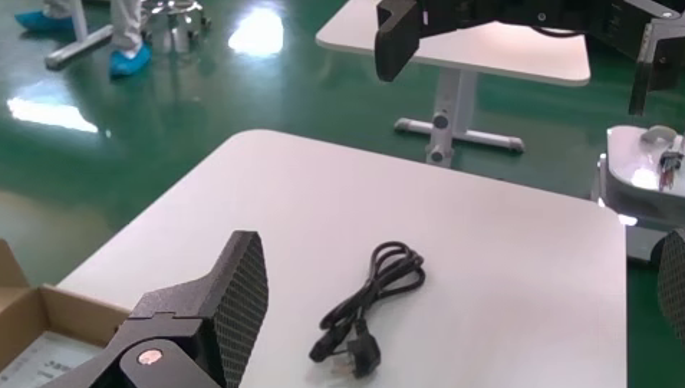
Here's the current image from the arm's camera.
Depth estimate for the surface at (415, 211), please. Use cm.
Roughly 84.7 centimeters.
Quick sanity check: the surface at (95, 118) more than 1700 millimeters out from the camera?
Yes.
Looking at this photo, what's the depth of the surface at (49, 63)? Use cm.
About 312.1 centimeters from the camera.
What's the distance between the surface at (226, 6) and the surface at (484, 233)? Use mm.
Around 3564 millimeters.
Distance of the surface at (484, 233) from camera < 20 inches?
No.
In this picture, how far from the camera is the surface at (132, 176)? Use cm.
Approximately 234.7 centimeters.
